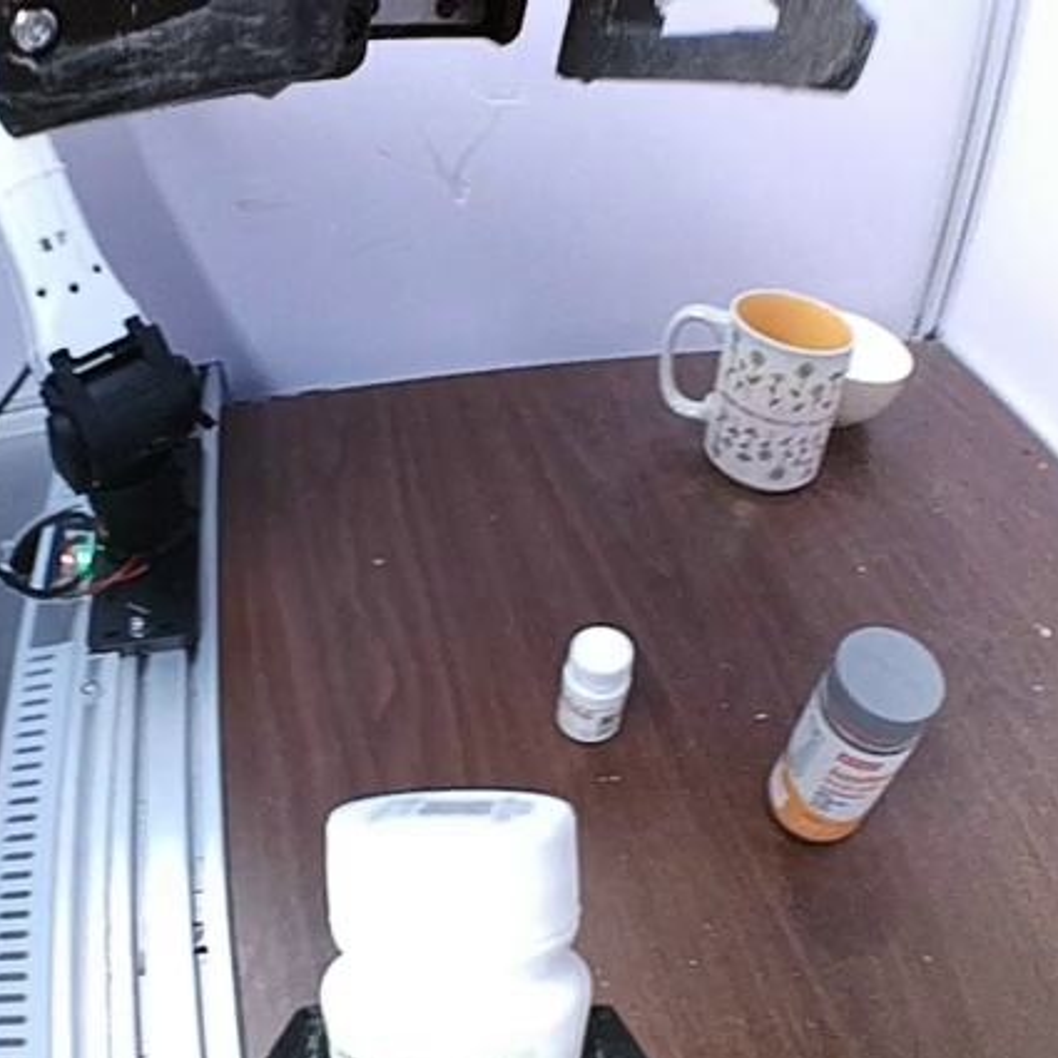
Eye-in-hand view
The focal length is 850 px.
the small white bottle located at column 598, row 660 physical width: 3.2 cm.
line length the flowered mug located at column 770, row 409 to the small white bottle located at column 598, row 660: 24.0 cm.
the small white bottle located at column 598, row 660 or the flowered mug located at column 770, row 409 nearer camera: The small white bottle.
